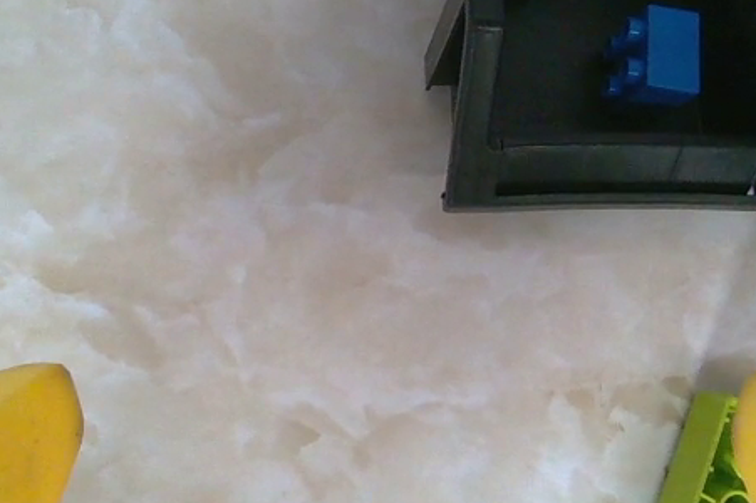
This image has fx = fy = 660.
Input: do i go right to grab the green lego @ 706,500?
A: Yes
B: No
Output: A
Input: Determine the axial distance between the fingertips and the green lego @ 706,500.
A: 0.07 m
B: 0.04 m
Output: A
Input: Looking through the gripper camera, what's the vertical distance between the gripper's aim line and the green lego @ 706,500?
A: 0.11 m up
B: 0.11 m down
Output: B
